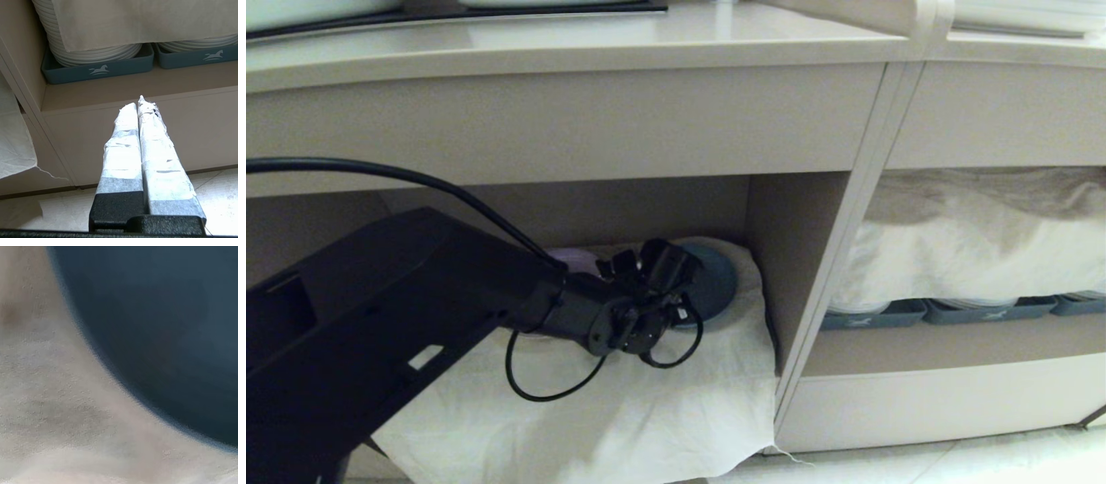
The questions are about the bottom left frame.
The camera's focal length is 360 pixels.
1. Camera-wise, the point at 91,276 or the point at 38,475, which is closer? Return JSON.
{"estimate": "point at 91,276"}
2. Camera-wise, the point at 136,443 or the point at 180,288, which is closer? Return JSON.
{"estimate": "point at 180,288"}
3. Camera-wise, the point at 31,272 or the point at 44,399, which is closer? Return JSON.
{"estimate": "point at 31,272"}
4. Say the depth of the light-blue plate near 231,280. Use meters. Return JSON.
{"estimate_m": 0.170}
